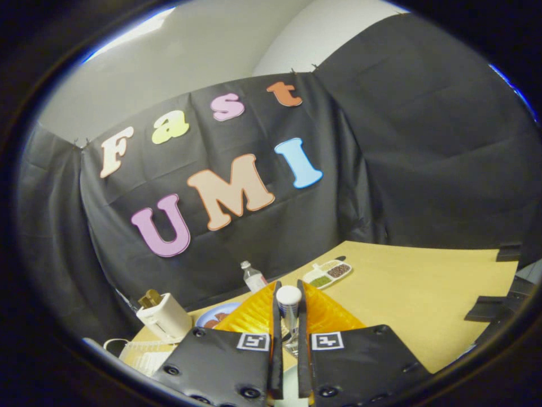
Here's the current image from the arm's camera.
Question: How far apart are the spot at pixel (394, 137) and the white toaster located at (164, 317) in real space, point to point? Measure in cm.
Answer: 135.5 centimeters

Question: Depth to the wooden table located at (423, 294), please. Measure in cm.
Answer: 24.3 centimeters

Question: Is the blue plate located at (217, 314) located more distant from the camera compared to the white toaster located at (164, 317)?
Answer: yes

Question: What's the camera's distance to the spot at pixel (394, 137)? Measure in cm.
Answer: 79.7 centimeters

